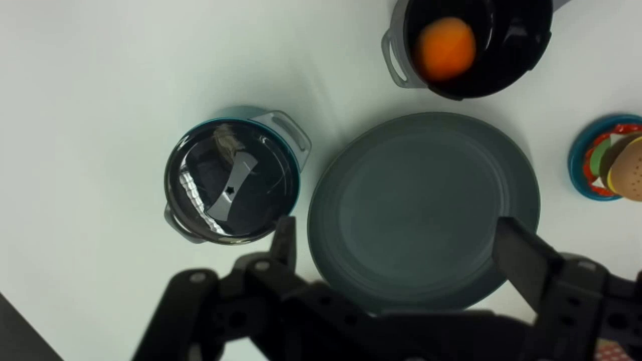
Can the hand, opened 20 centimetres, get around the lid near (x=261, y=194)? (yes/no) yes
